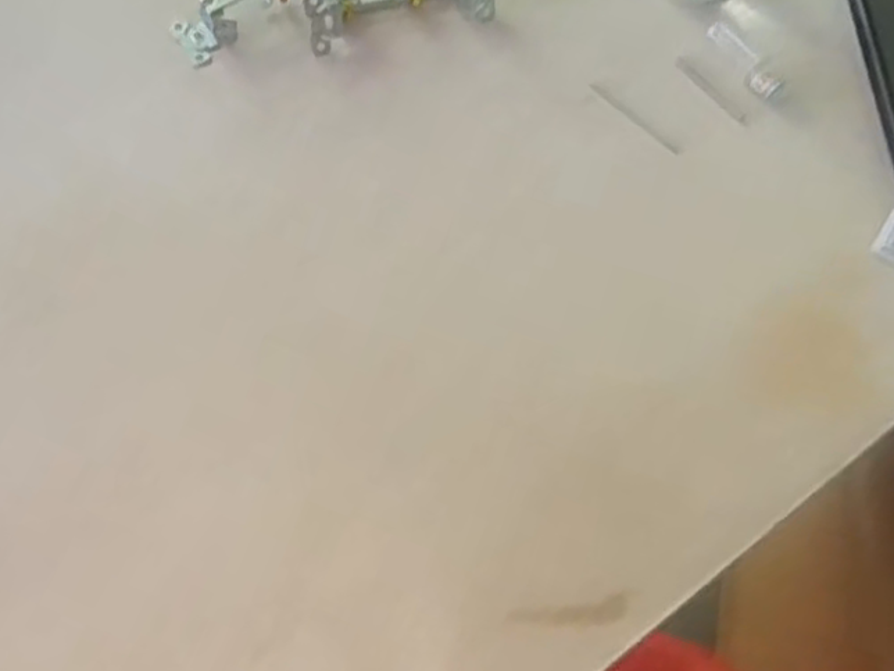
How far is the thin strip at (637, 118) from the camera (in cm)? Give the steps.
Endpoints: (591, 84), (679, 152)
Real span ≈ 5.9 cm
Span in the image = √((679 − 591)² + (152 − 84)²) = 111 px
Focal length ≈ 880 px
Depth = focal length × real span ÷ span in the image = 880 × 5.9 ÷ 111 = 46.8 cm
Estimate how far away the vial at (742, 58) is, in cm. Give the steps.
Endpoints: (715, 22), (775, 96)
Real span ≈ 5.2 cm
Span in the image = √((775 − 715)² + (96 − 22)²) = 95 px
Depth = focal length × real span ÷ span in the image = 880 × 5.2 ÷ 95 = 48.2 cm
